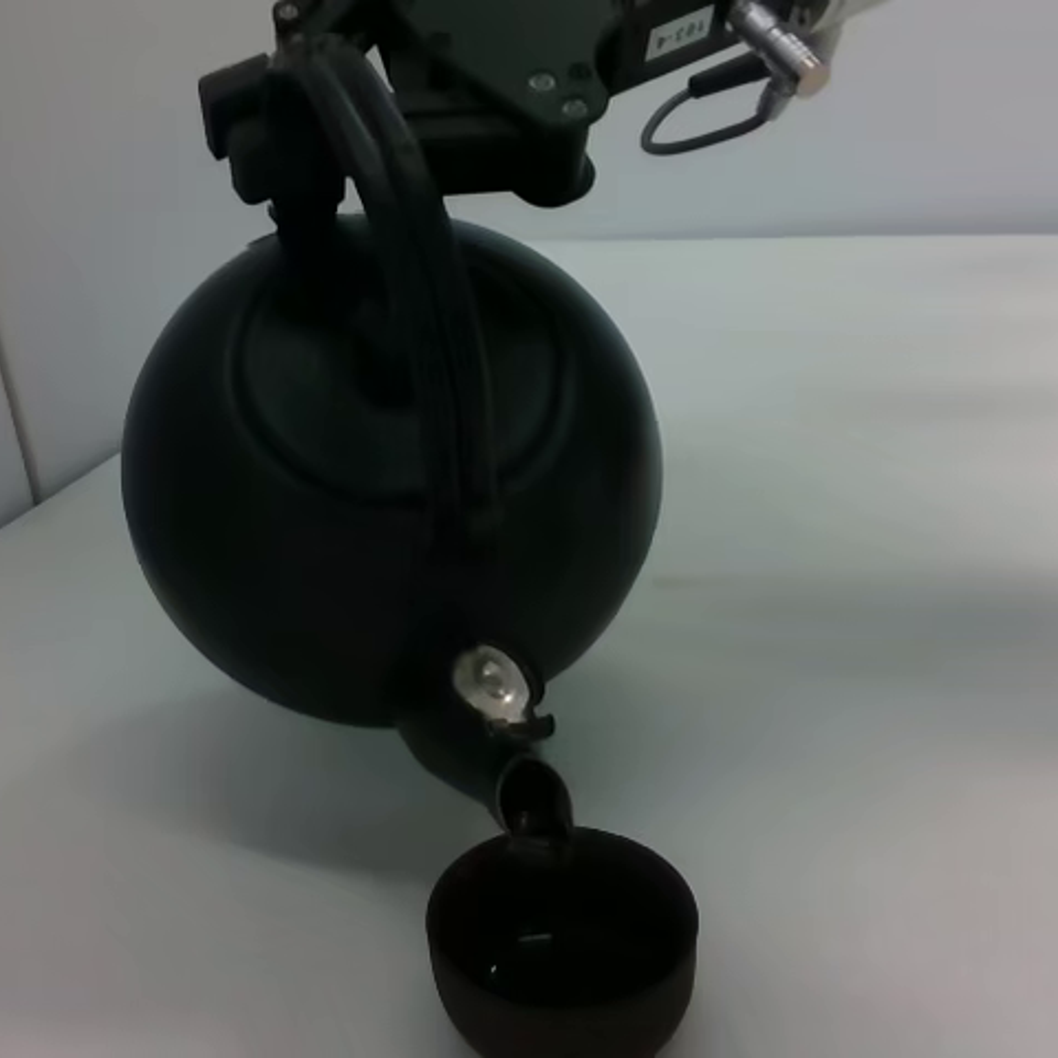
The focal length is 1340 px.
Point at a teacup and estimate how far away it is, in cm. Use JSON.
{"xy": [560, 946], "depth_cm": 28.1}
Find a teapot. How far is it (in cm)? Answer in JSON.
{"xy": [384, 497], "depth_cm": 26.5}
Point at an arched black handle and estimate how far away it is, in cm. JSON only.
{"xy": [393, 210], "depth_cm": 23.2}
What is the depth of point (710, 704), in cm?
36.1
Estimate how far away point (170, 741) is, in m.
0.38
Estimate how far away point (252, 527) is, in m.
0.27
